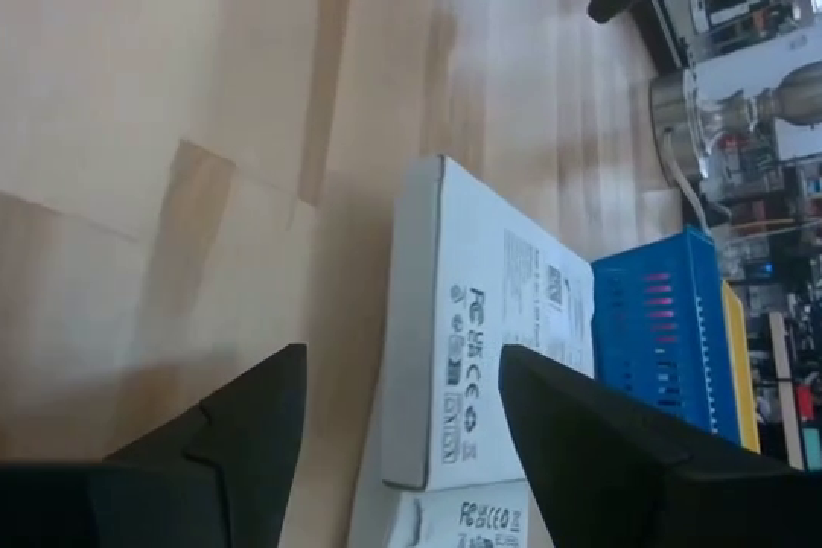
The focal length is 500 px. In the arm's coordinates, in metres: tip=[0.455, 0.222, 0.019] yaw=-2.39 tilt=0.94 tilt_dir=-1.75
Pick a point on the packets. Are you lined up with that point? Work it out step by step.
Packets: pixel (457, 343)
Where the gripper would land if lowered straight down: (312, 359)
Offset right in the image ≈ 0.018 m
Offset up in the image ≈ 0.003 m
Image right, in the arm's axes = (cos(yaw), sin(yaw)) = (cos(-2.39), sin(-2.39)) = (-0.731, -0.683)
Image up, in the arm's axes = (-sin(yaw), cos(yaw)) = (0.683, -0.731)
Move = offset right × image right + offset up × image up = 0.018 × (-0.731, -0.683) + 0.003 × (0.683, -0.731) = (-0.011, -0.014) m
Target = tip + move = (0.455, 0.222) + (-0.011, -0.014) = (0.444, 0.208) m
Length of the move = √((-0.011)² + (-0.014)²) = 0.018 m
Lined up (within 0.02 m)? 0.018 < 0.02, so yes
